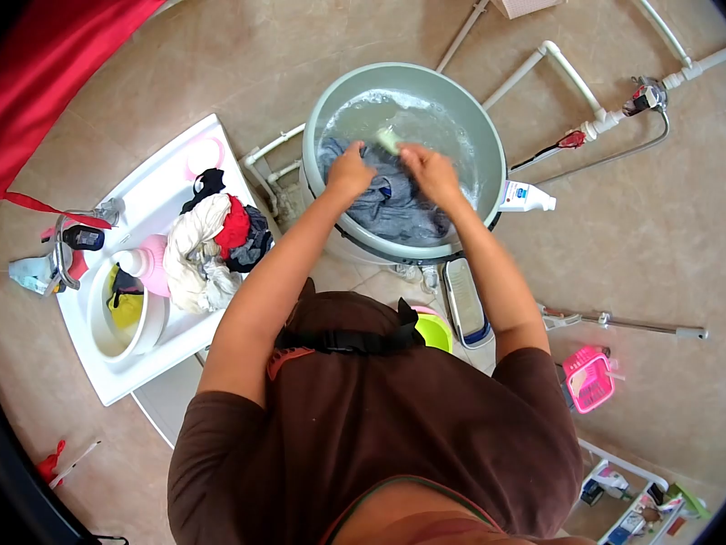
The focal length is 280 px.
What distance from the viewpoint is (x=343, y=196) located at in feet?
1.263

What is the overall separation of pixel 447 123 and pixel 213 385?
0.665 meters

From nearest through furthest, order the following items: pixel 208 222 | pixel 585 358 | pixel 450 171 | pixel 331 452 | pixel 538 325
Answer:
pixel 331 452
pixel 538 325
pixel 450 171
pixel 208 222
pixel 585 358

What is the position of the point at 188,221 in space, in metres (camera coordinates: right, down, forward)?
(-0.362, -0.100, 0.488)

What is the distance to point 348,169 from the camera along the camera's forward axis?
0.400 meters

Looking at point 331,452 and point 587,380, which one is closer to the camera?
point 331,452

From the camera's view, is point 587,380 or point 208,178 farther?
point 587,380

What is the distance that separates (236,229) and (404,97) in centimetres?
48.3

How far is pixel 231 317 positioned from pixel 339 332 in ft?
0.486

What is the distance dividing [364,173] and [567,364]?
110.7 cm

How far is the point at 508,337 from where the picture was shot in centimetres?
37.3

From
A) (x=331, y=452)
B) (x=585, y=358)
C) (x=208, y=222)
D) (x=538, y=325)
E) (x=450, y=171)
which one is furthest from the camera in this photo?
(x=585, y=358)

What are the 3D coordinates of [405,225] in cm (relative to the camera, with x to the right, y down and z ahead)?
(8.2, -9.2, 53.8)

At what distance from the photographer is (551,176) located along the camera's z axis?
0.738 m

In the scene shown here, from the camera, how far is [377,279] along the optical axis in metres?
1.448

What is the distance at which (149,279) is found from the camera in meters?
0.513

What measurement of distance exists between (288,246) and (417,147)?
26.8 cm

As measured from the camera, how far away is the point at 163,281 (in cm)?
51.6

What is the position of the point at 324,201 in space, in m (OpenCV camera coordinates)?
(-0.054, -0.099, 0.377)

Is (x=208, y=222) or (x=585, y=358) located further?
(x=585, y=358)

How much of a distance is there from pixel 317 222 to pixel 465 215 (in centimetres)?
21.6

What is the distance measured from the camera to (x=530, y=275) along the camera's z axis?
3.727 feet

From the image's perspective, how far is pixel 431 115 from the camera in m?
0.547
